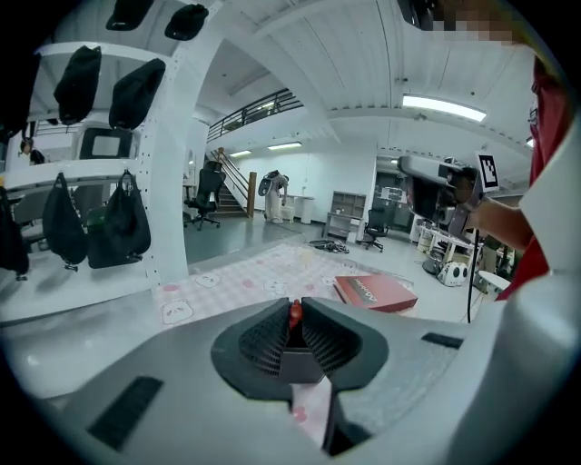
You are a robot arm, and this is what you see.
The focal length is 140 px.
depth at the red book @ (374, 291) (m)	0.38
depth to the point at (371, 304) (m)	0.32
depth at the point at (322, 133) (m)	3.27
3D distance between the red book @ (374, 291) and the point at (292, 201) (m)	3.82
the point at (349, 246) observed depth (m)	3.10
